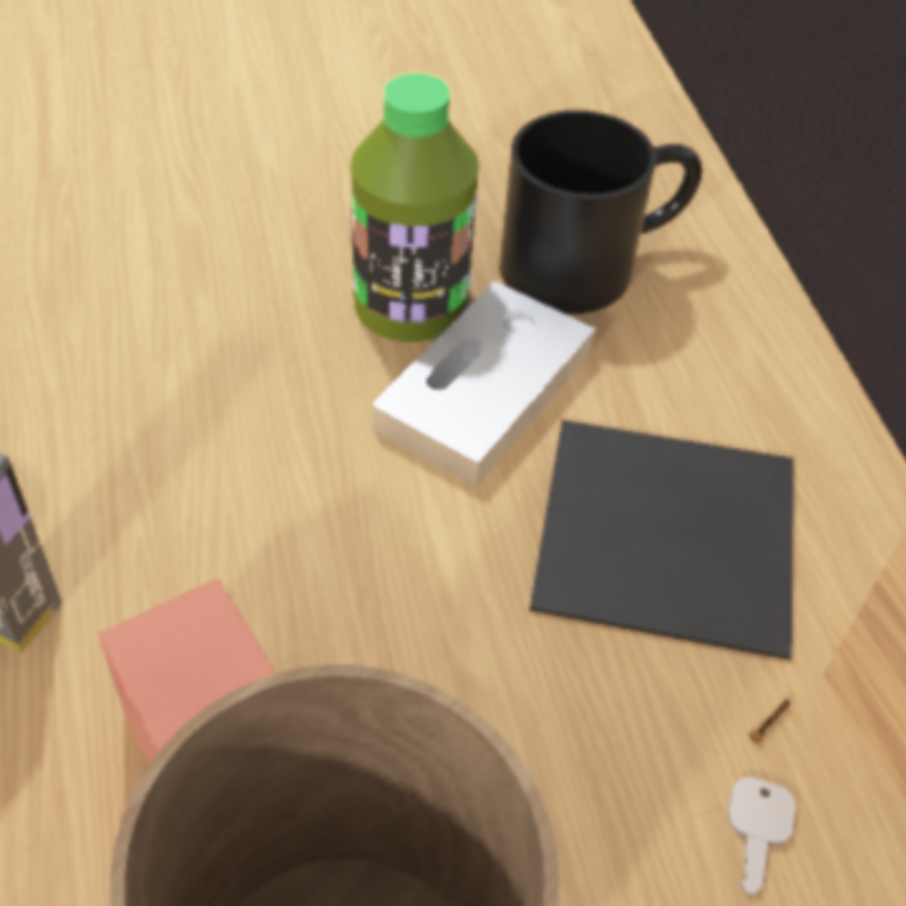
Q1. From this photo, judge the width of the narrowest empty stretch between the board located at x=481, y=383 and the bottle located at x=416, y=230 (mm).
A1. Around 6 mm.

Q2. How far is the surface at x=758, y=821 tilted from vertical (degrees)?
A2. Around 89°.

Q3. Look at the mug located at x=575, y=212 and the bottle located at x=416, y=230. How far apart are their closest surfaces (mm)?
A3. Around 22 mm.

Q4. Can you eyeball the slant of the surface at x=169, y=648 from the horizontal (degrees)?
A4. Around 0°.

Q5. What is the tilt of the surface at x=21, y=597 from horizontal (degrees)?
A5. Around 90°.

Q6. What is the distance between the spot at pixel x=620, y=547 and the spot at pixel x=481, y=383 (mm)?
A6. Around 103 mm.

